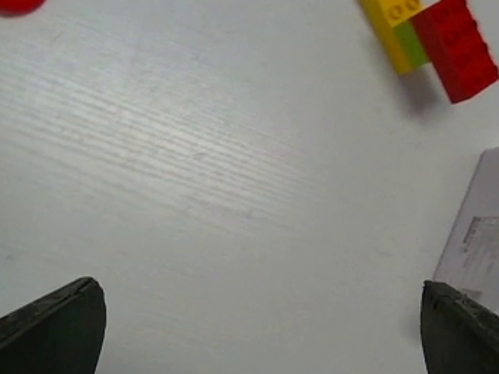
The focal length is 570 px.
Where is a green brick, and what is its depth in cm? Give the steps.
Location: (405, 34)
Endpoints: (400, 24), (421, 65)
Span in pixels = √((421 − 400)² + (65 − 24)²) = 46 px
True span ≈ 3.1 cm
Depth = focal length × true span / span in pixels = 570 × 3.1 / 46 = 38.4 cm
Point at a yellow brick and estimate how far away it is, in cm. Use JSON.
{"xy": [389, 2], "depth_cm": 38.6}
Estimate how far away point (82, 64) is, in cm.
33.2
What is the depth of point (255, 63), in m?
0.372
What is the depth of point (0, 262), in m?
0.316
